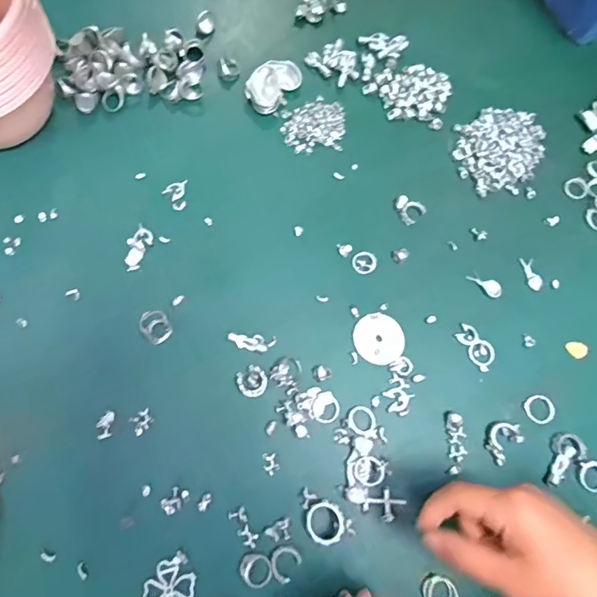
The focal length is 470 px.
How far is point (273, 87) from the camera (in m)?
0.491
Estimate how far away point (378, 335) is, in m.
0.409
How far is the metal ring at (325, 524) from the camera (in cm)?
35.3
